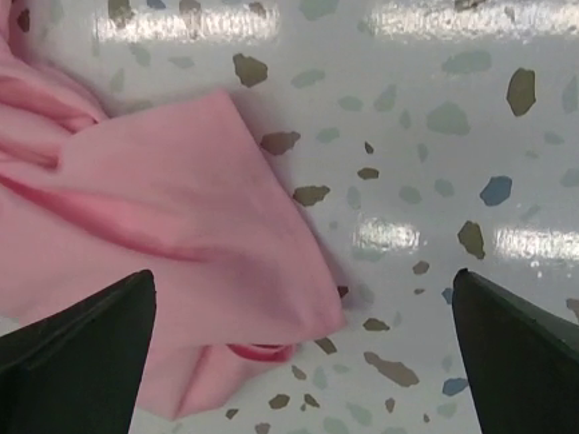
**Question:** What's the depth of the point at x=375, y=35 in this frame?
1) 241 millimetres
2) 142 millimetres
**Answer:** 1

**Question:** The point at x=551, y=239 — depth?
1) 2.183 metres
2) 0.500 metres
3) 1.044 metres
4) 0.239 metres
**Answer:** 4

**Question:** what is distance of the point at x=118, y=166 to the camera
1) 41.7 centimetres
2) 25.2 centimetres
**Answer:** 2

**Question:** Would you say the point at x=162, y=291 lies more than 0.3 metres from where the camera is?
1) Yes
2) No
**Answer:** 2

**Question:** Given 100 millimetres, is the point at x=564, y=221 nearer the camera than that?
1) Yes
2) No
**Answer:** 2

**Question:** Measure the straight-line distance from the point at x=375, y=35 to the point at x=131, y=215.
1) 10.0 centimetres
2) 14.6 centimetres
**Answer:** 2

